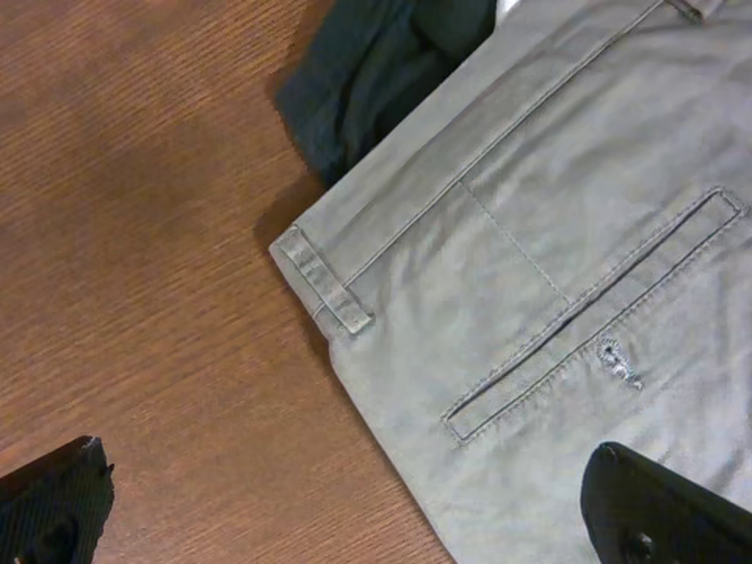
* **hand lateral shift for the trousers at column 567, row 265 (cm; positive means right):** +9
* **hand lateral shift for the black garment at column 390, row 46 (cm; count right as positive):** +2
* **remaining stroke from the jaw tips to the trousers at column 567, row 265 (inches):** 5
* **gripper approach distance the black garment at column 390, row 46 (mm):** 174
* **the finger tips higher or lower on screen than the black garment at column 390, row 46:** lower
